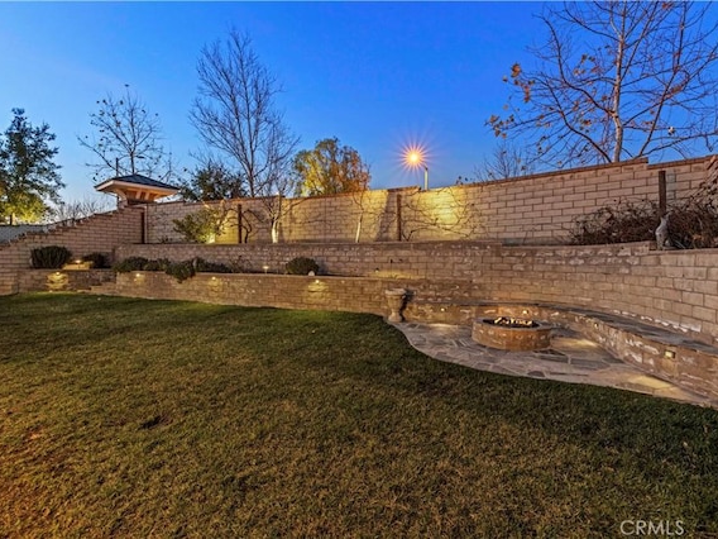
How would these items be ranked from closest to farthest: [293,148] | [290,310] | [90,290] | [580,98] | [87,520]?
1. [87,520]
2. [290,310]
3. [580,98]
4. [90,290]
5. [293,148]

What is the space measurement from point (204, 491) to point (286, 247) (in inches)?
313

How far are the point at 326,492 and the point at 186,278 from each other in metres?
9.33

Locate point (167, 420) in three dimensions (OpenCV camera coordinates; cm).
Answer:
(-166, 131, 279)

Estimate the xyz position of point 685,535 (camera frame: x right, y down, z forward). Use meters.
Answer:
(1.62, 1.32, 1.60)

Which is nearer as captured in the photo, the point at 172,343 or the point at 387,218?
the point at 172,343

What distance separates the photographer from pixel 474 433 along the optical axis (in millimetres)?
2531

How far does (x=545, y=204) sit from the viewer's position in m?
7.29

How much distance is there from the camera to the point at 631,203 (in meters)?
6.50

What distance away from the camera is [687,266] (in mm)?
3862

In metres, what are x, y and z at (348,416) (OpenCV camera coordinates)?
(-0.09, 1.29, 2.82)

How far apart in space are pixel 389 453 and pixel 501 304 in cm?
455

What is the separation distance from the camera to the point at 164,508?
1809mm

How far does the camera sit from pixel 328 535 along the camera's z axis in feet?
5.33

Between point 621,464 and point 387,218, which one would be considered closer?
point 621,464

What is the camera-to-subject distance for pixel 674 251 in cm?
421

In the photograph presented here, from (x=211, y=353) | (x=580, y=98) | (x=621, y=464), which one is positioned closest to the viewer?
(x=621, y=464)

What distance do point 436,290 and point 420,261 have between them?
3.28ft

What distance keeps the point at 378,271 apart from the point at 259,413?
18.4 feet

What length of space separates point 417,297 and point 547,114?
746 cm

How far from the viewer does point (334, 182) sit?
22.2 metres

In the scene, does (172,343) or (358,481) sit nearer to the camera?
(358,481)

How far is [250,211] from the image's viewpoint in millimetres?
11562
